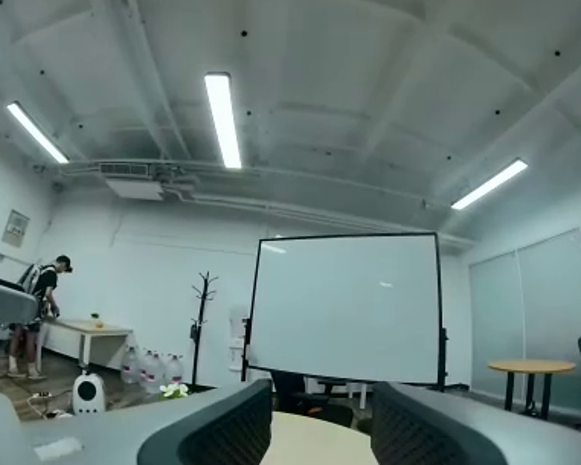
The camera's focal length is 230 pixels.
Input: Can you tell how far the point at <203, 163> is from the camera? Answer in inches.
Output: approx. 114.2in
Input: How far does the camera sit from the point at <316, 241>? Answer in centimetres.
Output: approx. 150.1cm
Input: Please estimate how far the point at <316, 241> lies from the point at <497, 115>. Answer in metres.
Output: approx. 3.037m
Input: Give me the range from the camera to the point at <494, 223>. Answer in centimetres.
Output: approx. 313.1cm
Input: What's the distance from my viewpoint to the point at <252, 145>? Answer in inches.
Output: approx. 139.7in
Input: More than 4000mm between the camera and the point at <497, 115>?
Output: no
